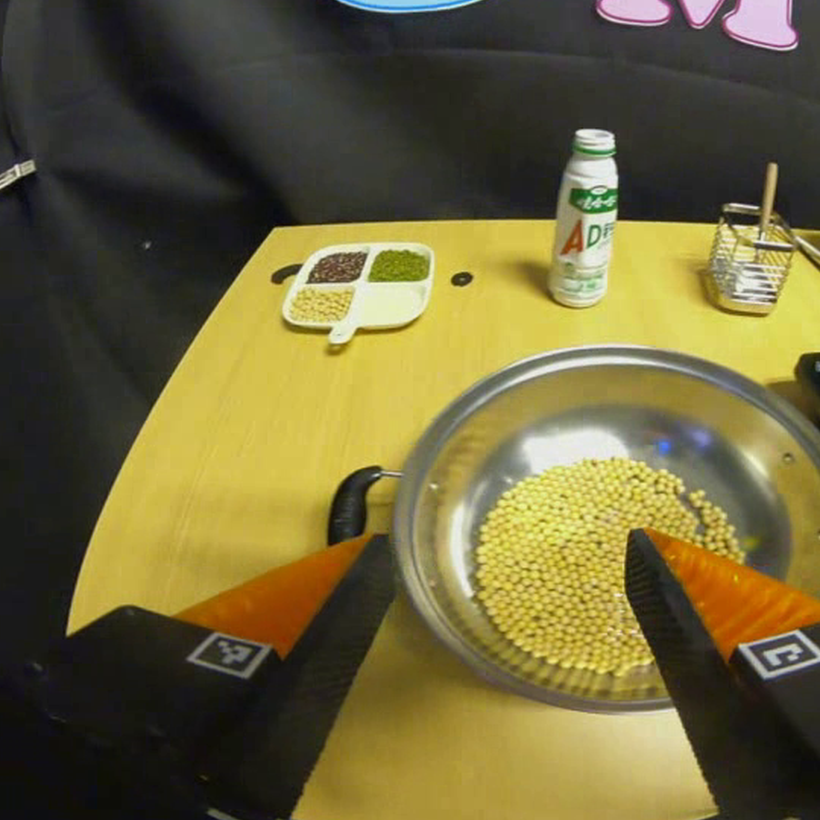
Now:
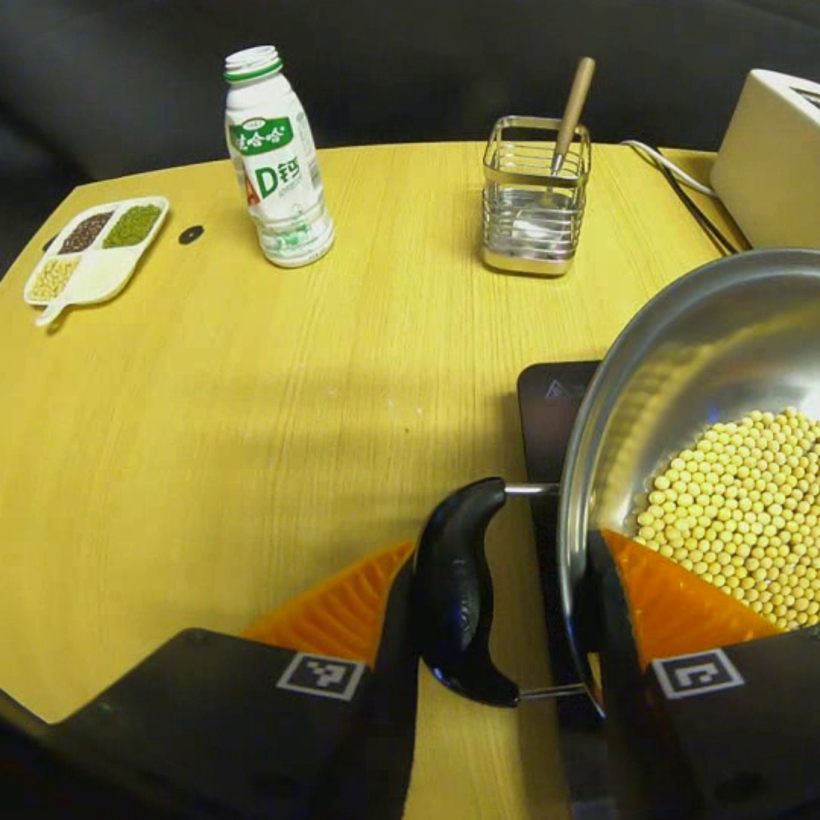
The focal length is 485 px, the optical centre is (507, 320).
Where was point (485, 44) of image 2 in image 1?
[658, 141]
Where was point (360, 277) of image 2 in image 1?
[638, 314]
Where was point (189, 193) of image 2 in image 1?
[444, 244]
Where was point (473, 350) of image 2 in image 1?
[739, 359]
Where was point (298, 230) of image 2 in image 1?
[597, 276]
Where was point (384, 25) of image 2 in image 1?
[585, 118]
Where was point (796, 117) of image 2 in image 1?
out of view
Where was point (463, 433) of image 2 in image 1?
hidden
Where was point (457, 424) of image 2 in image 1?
hidden
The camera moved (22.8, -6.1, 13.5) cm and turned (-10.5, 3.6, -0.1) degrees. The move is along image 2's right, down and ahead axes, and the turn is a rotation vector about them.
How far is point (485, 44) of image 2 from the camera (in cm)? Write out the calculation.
Same point in image 1: (658, 141)
Lens distortion: too large to triangulate
Depth by eye ~ 51.2 cm
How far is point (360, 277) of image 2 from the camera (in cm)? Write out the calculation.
Same point in image 1: (638, 314)
Lens distortion: too large to triangulate
Depth by eye ~ 37.6 cm
